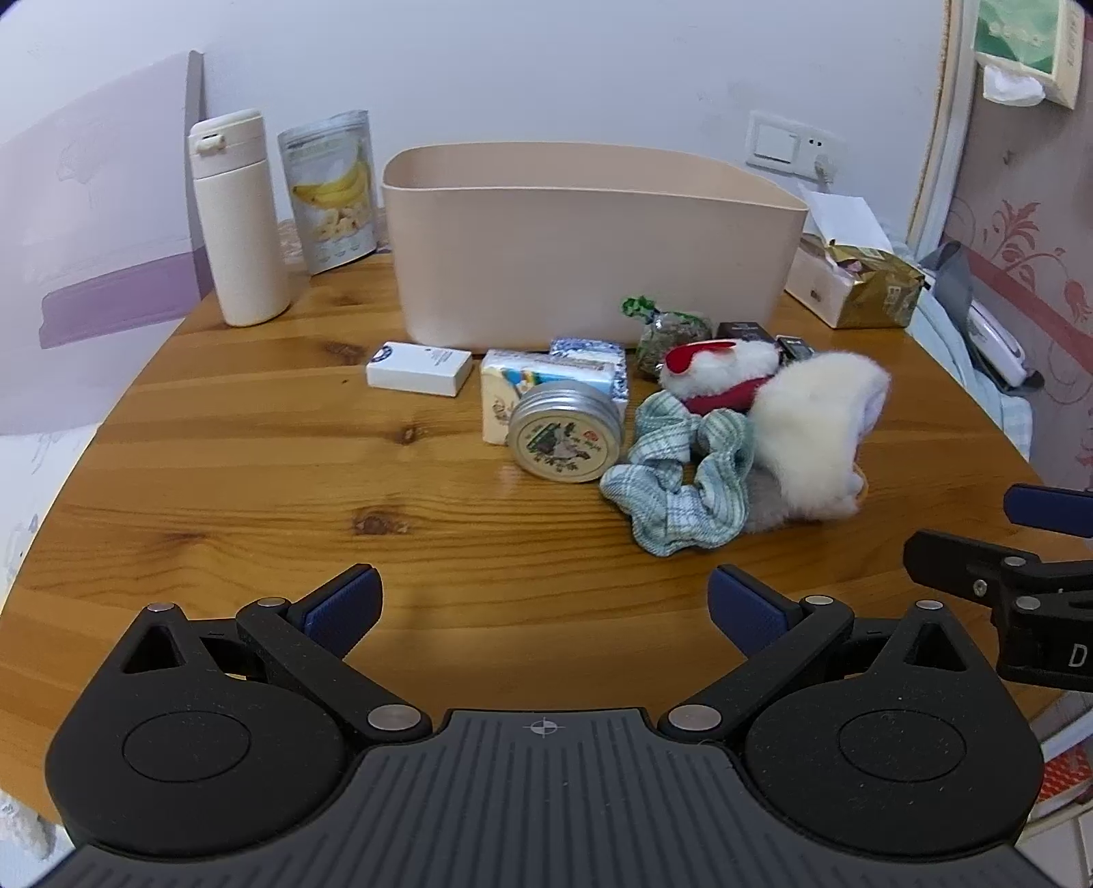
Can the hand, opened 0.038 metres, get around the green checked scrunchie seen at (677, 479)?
no
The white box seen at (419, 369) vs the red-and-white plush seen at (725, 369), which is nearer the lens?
the red-and-white plush
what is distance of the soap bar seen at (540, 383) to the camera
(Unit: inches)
10 inches
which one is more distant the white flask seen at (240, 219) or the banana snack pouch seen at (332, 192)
the banana snack pouch
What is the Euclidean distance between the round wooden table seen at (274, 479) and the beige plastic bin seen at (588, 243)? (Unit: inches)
9 inches
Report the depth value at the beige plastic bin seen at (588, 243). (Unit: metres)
0.28 metres
